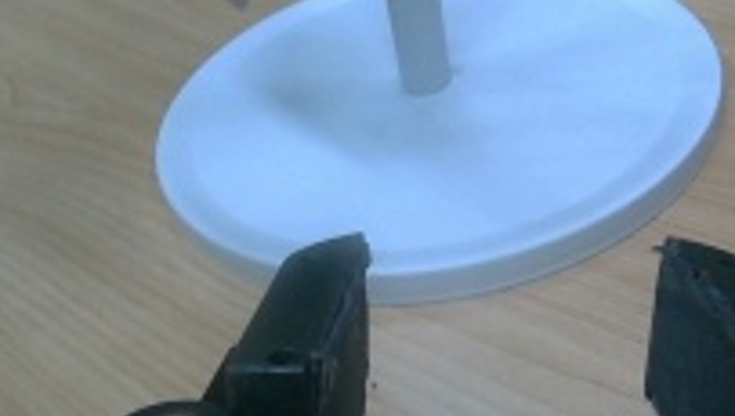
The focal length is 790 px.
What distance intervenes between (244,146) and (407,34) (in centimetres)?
7.1

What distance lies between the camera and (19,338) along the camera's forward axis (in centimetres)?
25.2

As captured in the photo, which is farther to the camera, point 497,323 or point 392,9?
point 392,9

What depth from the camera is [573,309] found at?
0.688ft

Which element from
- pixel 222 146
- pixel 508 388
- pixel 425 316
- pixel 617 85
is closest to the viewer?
pixel 508 388

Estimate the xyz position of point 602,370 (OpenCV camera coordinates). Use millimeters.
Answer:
(60, 41, 192)

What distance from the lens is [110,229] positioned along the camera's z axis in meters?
0.287

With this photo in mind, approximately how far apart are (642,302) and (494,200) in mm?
54

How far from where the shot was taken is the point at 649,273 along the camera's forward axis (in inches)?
8.41

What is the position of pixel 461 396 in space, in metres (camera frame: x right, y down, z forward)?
(0.024, 0.048, 0.196)

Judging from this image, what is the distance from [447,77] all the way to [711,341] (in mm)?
216

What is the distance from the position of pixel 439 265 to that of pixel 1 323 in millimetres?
145

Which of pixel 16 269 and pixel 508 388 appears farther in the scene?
pixel 16 269

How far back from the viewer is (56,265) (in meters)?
0.277

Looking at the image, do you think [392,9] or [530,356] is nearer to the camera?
[530,356]

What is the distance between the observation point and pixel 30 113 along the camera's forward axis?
0.370 metres

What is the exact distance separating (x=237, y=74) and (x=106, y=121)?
64 millimetres

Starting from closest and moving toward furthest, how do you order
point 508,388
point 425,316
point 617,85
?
point 508,388
point 425,316
point 617,85

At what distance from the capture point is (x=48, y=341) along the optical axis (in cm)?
24.7

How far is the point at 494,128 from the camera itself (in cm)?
26.7

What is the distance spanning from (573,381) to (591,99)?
11.3 cm

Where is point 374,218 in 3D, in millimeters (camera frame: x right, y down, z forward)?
(3, 4, 243)

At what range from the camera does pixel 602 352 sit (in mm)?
196
